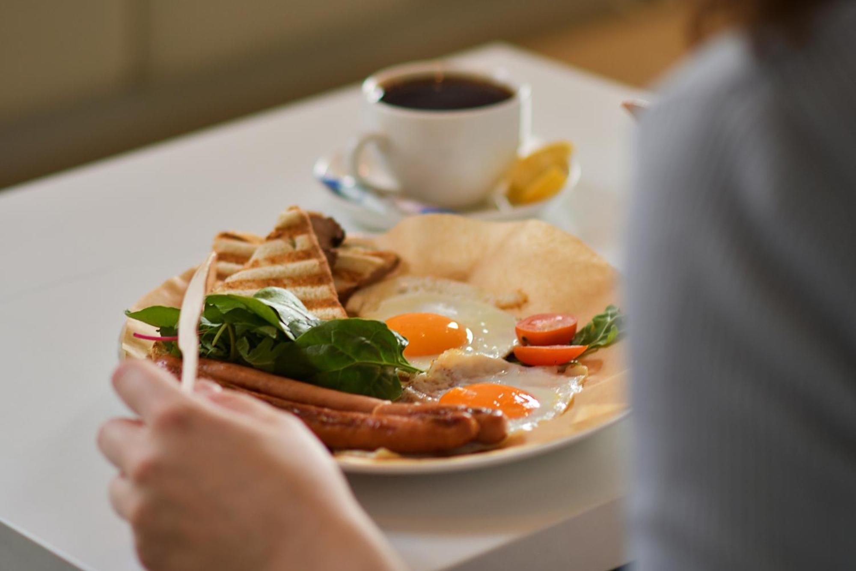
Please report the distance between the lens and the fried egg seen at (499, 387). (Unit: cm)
About 81.8 cm.

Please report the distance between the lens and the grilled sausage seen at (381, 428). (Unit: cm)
About 74.9 cm.

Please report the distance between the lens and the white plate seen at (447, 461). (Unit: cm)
About 74.1 cm.

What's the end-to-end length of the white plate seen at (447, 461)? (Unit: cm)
About 23.5 cm.

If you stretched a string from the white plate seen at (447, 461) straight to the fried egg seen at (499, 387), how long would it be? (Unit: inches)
About 3.4 in.

